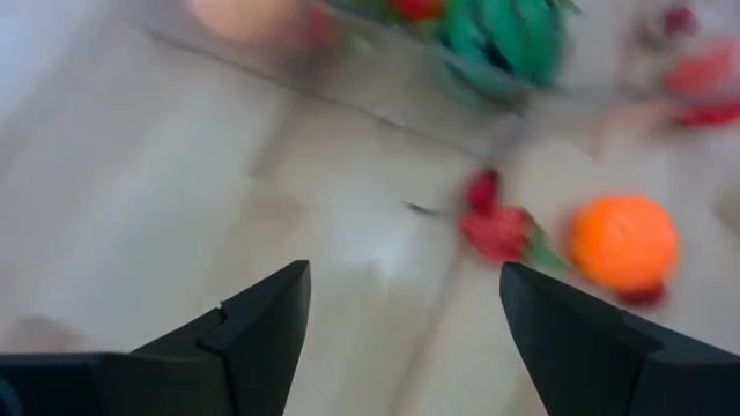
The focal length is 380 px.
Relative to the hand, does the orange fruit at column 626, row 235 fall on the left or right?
right
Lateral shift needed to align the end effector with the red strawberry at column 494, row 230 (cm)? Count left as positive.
-5.1
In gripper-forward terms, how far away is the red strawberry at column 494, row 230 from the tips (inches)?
3.1
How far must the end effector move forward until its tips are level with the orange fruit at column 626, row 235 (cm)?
7.5
